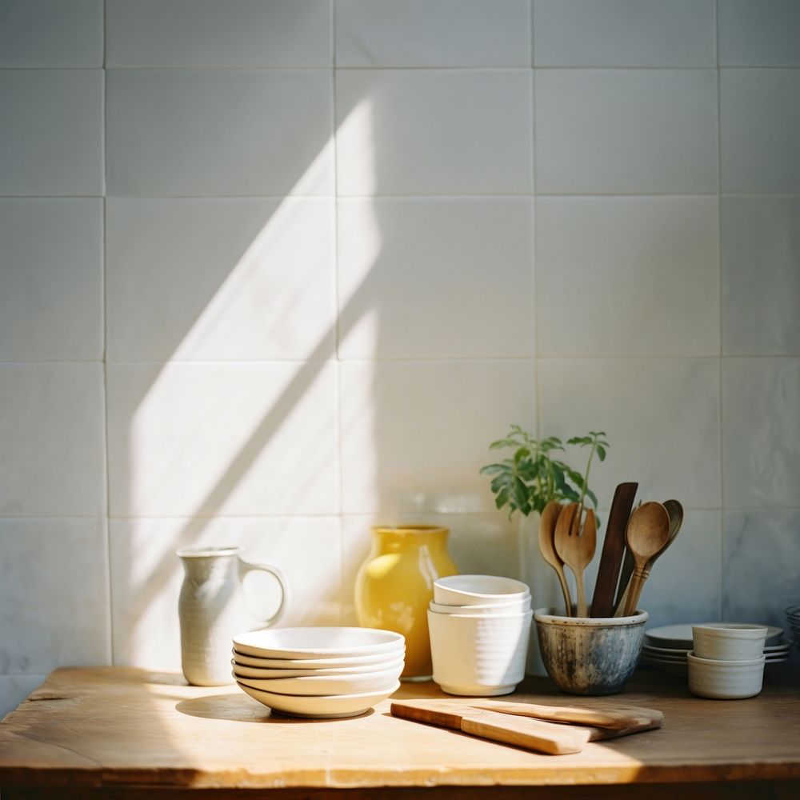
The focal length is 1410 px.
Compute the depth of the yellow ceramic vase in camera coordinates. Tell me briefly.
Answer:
Estimated at 1.63 metres.
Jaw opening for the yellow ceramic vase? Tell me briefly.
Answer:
I'd estimate 0.12 metres.
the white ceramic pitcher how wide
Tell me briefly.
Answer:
It's about 0.11 metres across.
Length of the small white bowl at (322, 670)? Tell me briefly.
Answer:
Estimated 0.17 metres.
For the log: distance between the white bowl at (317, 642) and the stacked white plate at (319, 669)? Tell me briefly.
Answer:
Somewhere around 0.14 metres.
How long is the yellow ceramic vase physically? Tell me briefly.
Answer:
Roughly 0.18 metres.
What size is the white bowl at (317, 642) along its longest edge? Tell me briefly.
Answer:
Maybe 0.19 metres.
